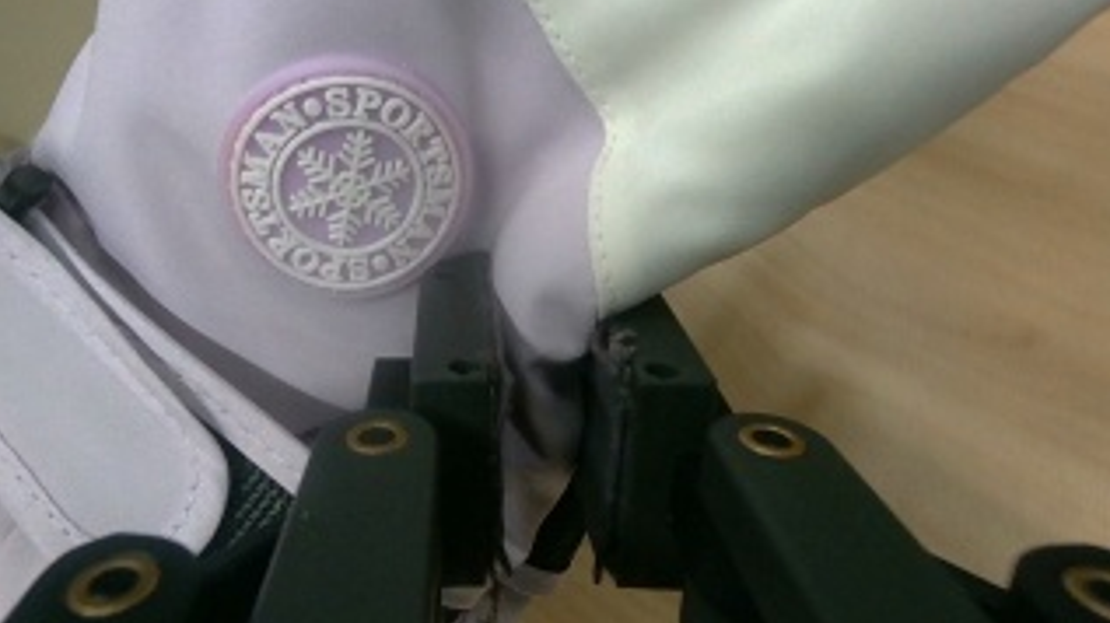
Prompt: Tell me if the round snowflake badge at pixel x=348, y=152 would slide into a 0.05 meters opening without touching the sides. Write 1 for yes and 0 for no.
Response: 1

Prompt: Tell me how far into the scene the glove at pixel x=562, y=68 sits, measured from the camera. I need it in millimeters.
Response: 89 millimeters or so.

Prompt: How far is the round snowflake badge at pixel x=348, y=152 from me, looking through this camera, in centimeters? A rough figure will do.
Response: It's about 9 centimeters away.

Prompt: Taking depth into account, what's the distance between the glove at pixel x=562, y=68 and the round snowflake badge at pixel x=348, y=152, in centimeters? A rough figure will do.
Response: Close to 3 centimeters.

